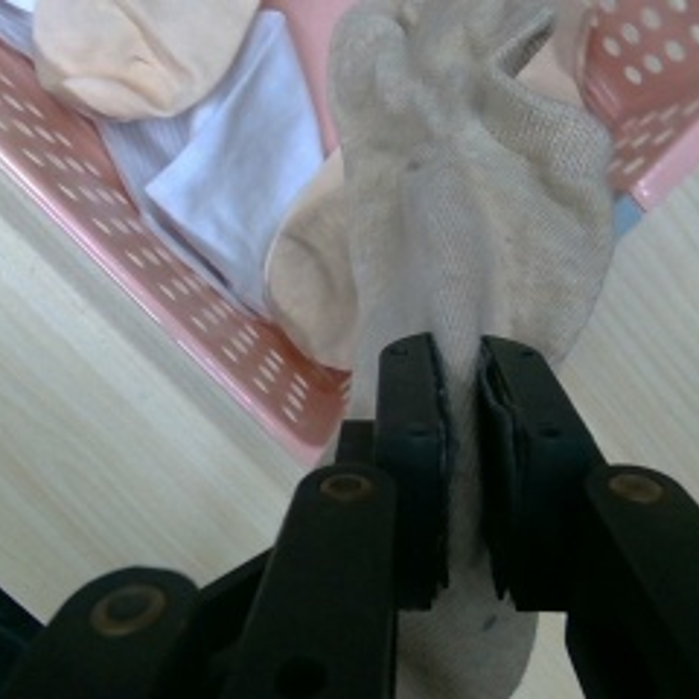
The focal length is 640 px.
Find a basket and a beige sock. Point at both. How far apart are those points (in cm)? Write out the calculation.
Basket: at (671, 109), depth ≈ 24.2 cm
Beige sock: at (132, 56), depth ≈ 24.4 cm
Difference in the image plane ≈ 20.9 cm
Depth difference = 24.4 - 24.2 = 0.2 cm
Distance = √(difference in the image plane² + depth difference²) = √(20.9² + 0.2²) = 20.9 cm
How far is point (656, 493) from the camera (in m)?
0.07
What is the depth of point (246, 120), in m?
0.25
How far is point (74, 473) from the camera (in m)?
0.29
